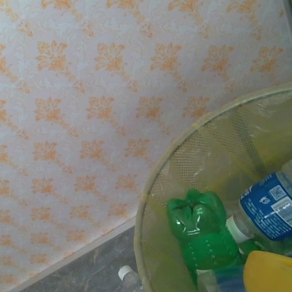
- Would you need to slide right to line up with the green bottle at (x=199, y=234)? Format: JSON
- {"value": true}
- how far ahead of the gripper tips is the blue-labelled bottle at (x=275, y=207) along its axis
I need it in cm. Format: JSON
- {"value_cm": 15.1}
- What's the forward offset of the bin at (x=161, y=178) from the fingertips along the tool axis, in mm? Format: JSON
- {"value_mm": 204}
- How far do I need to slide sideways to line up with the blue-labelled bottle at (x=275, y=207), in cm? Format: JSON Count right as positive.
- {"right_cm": 16.5}
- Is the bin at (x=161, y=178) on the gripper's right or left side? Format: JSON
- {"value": "right"}
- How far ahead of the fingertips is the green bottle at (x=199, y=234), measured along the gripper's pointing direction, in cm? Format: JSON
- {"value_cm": 14.4}
